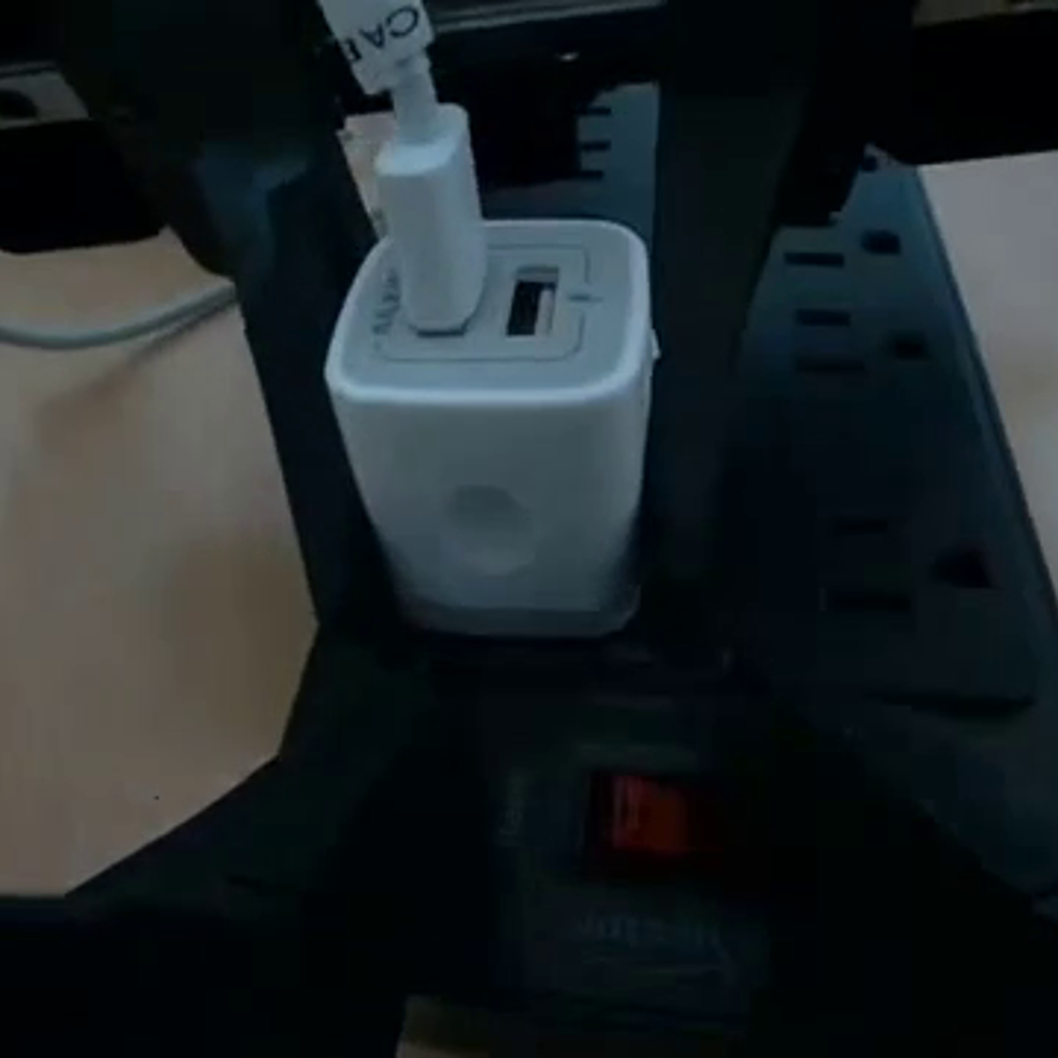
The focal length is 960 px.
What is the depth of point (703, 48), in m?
0.090
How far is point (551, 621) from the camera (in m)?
0.109
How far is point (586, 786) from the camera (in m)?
0.101
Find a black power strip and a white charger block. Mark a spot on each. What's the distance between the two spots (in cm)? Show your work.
Black power strip: pixel (886, 442), depth ≈ 12.9 cm
White charger block: pixel (489, 415), depth ≈ 8.6 cm
Offset in the image plane ≈ 5.3 cm
Depth offset = 12.9 − 8.6 = 4.3 cm
Total distance = √(offset in the image plane² + depth offset²) = √(5.3² + 4.3²) = 6.8 cm
